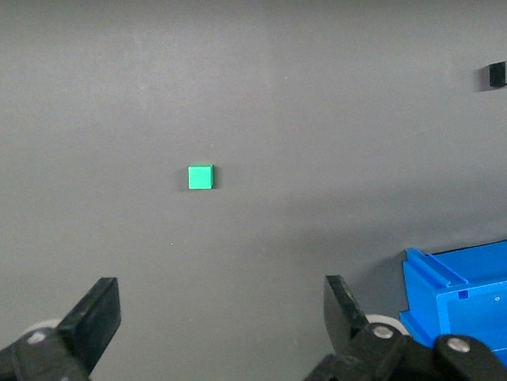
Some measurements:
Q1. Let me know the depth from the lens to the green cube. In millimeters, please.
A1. 571 mm

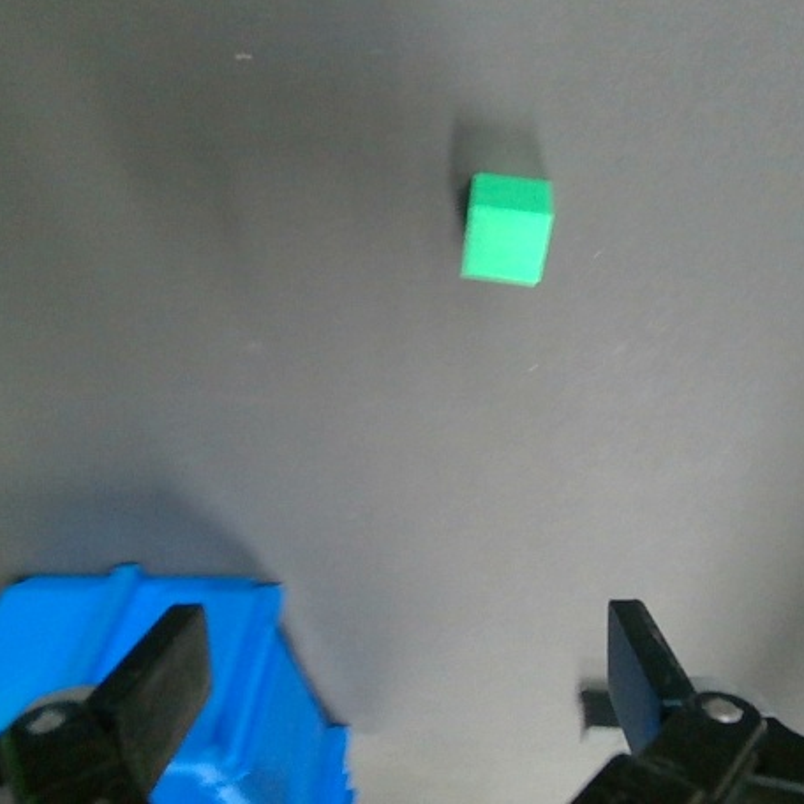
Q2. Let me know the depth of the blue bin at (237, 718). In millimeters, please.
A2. 468 mm

